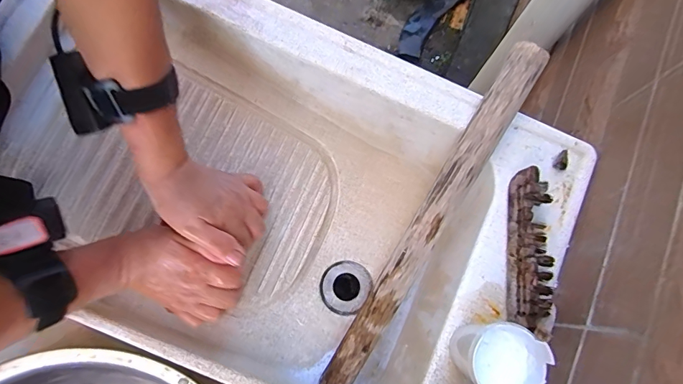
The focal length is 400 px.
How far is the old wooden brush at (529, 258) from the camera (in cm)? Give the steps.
Edges: (532, 165), (530, 330)
Actual span parallel to the image plane ≈ 15.2 cm
Span in pixels = √((532 − 530)² + (330 − 165)²) = 165 px
Distance from the camera = focal length × actual span / span in pixels = 400 × 15.2 / 165 = 36.8 cm
